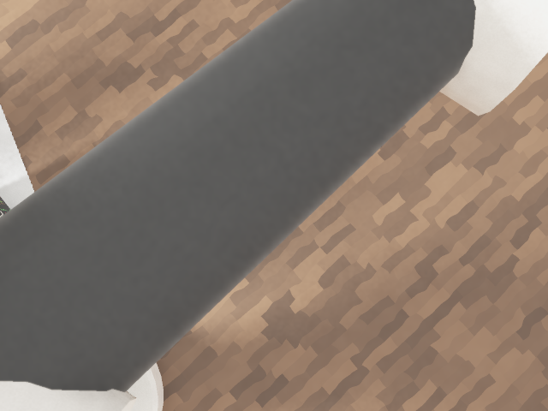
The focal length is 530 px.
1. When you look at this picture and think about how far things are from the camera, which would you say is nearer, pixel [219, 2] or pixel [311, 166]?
Closer: pixel [311, 166]
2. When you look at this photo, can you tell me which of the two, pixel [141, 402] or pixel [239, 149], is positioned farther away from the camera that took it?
Pixel [141, 402] is further away.
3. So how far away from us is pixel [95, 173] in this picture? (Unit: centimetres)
Roughly 19.7 centimeters from the viewpoint.
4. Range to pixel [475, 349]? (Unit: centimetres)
52.4 centimeters.
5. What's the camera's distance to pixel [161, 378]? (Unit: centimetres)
Approximately 50.9 centimeters.
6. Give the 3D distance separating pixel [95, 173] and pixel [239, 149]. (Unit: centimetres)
That's roughly 5.4 centimeters.
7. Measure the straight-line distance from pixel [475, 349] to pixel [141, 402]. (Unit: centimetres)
They're about 32.2 centimeters apart.
